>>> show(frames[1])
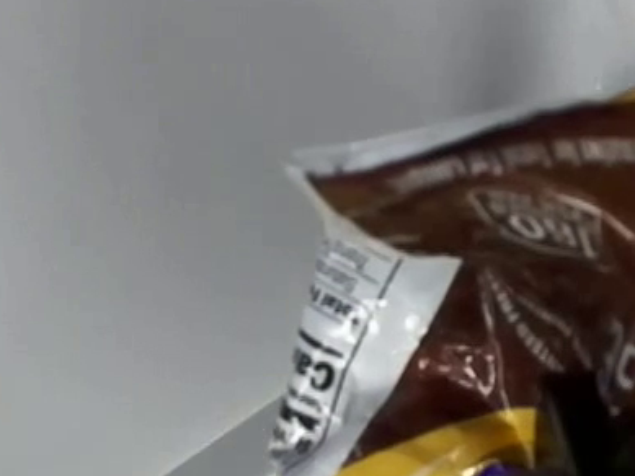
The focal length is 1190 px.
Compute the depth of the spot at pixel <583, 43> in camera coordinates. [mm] 273 mm
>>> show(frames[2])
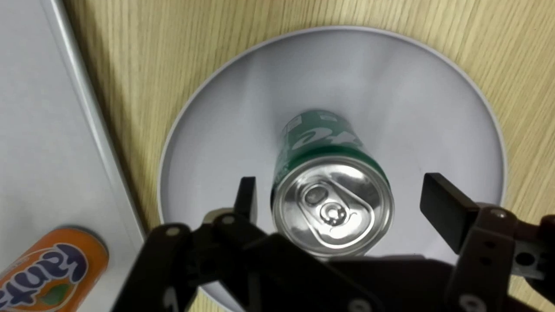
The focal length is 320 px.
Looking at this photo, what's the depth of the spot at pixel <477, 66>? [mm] 224 mm
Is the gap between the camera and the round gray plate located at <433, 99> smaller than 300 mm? Yes
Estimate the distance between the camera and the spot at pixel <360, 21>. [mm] 213 mm
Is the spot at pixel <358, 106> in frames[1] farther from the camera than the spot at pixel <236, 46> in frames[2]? Yes
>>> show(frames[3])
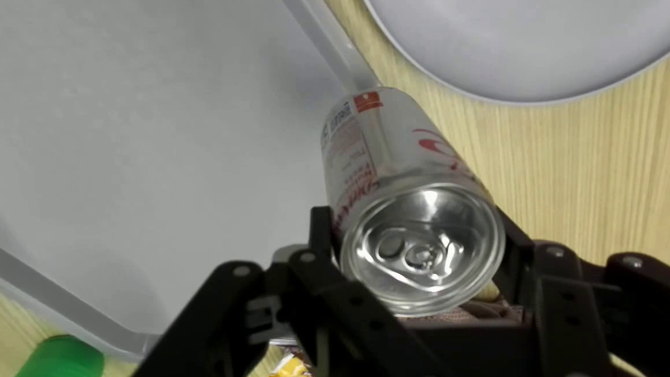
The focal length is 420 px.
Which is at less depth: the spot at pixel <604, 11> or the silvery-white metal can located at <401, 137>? The silvery-white metal can located at <401, 137>
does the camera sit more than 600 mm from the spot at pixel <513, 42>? No
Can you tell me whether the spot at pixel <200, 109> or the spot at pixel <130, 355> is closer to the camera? The spot at pixel <200, 109>
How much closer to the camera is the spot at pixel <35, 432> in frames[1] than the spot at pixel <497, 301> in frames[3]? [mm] 88 mm
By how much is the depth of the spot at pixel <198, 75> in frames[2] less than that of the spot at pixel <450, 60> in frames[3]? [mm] 39 mm
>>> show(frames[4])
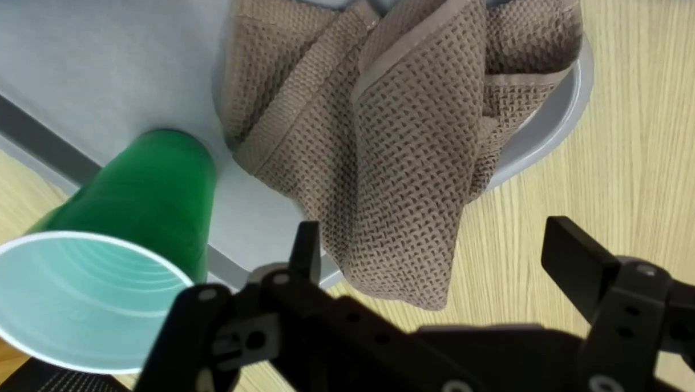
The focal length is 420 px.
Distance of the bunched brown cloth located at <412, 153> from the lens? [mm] 195 mm
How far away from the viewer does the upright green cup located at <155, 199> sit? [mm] 197 mm
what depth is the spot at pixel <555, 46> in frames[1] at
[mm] 272 mm
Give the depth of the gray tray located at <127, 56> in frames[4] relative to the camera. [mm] 237 mm
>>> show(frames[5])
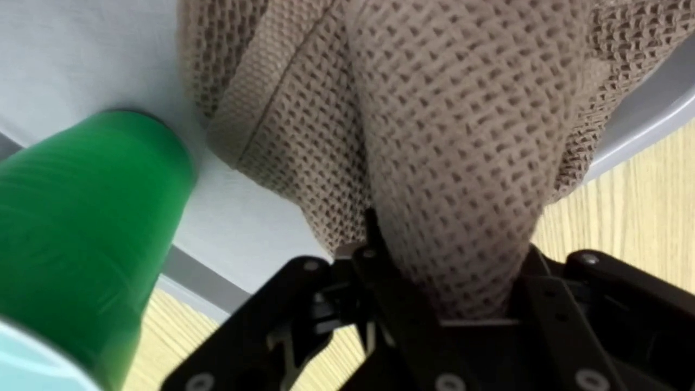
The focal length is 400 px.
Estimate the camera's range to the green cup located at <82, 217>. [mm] 119 mm
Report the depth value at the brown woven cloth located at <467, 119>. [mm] 103 mm
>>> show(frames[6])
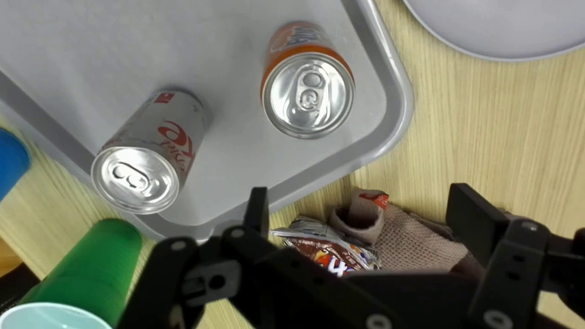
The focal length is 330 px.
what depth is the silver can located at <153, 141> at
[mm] 212 mm
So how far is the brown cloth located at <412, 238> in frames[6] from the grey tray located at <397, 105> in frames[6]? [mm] 149 mm
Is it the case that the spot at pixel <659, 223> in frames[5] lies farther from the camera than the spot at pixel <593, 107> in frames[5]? Yes
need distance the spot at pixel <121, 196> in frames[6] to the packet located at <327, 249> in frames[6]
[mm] 187 mm
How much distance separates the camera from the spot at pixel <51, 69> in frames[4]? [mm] 238 mm
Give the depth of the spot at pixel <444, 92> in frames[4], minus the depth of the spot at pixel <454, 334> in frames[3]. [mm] 97 mm
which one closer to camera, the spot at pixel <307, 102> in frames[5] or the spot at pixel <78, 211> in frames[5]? The spot at pixel <78, 211> in frames[5]
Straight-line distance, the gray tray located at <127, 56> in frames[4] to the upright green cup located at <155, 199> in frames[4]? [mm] 96 mm
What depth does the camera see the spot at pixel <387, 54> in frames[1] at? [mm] 269 mm
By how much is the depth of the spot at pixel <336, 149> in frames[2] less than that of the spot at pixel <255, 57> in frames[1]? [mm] 125 mm
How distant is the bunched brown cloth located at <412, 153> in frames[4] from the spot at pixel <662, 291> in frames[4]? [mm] 114 mm
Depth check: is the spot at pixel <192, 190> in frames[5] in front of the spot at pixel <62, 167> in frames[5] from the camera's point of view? No
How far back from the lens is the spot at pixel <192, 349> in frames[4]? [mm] 88 mm
